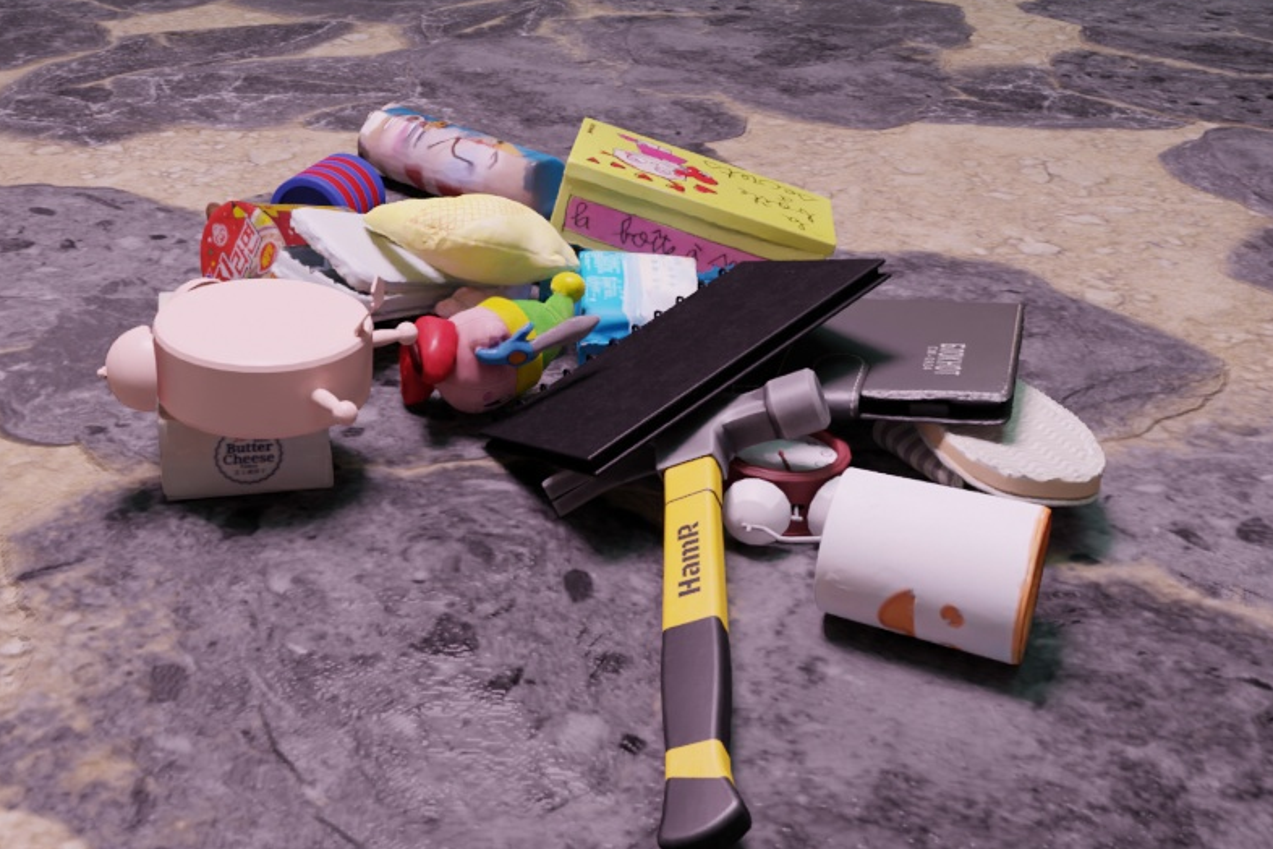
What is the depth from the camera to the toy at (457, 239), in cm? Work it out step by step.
Opposite edges: (371, 231), (559, 232)
Real size across the view ≈ 14.0 cm
Size in the image = √((559 - 371)² + (232 - 231)²) = 188 px
Focal length ≈ 1490 px
Depth = focal length · real size / size in the image = 1490 · 14.0 / 188 = 111.0 cm
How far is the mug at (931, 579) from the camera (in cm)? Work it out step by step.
Opposite edges: (818, 542), (1038, 588)
Real size across the view ≈ 11.8 cm
Size in the image = √((1038 - 818)² + (588 - 542)²) = 225 px
Depth = focal length · real size / size in the image = 1490 · 11.8 / 225 = 78.1 cm
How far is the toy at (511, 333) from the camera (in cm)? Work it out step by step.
Opposite edges: (399, 360), (598, 322)
Real size across the view ≈ 13.7 cm
Size in the image = √((598 - 399)² + (360 - 322)²) = 203 px
Depth = focal length · real size / size in the image = 1490 · 13.7 / 203 = 100.6 cm
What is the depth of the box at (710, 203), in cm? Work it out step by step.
Opposite edges: (564, 163), (833, 253)
Real size across the view ≈ 23.0 cm
Size in the image = √((833 - 564)² + (253 - 163)²) = 284 px
Depth = focal length · real size / size in the image = 1490 · 23.0 / 284 = 120.7 cm
